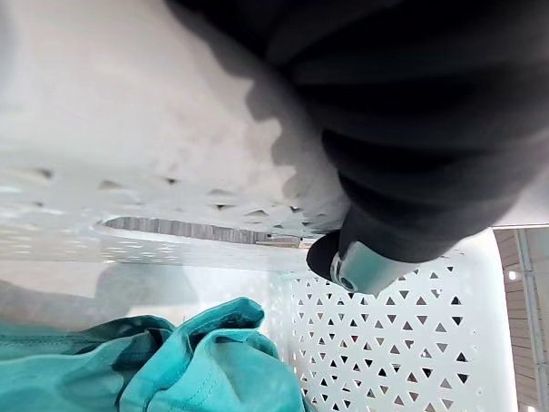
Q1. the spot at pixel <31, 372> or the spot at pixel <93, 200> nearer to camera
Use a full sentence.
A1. Measured from the camera, the closer of the spot at pixel <31, 372> and the spot at pixel <93, 200> is the spot at pixel <93, 200>.

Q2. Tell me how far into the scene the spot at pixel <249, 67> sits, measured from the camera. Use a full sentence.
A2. The picture puts the spot at pixel <249, 67> at a depth of 5.3 cm.

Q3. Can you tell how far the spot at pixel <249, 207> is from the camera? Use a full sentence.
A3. From where the picture was taken, the spot at pixel <249, 207> is about 8.1 cm away.

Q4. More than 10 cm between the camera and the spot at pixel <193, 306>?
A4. yes

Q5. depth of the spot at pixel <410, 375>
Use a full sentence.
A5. The scene depth at the spot at pixel <410, 375> is 17.3 cm.

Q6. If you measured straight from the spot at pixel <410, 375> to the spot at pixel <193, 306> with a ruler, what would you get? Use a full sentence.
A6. Taking depth into account, the spot at pixel <410, 375> and the spot at pixel <193, 306> are 17.1 cm apart.

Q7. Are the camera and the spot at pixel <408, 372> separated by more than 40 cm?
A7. no

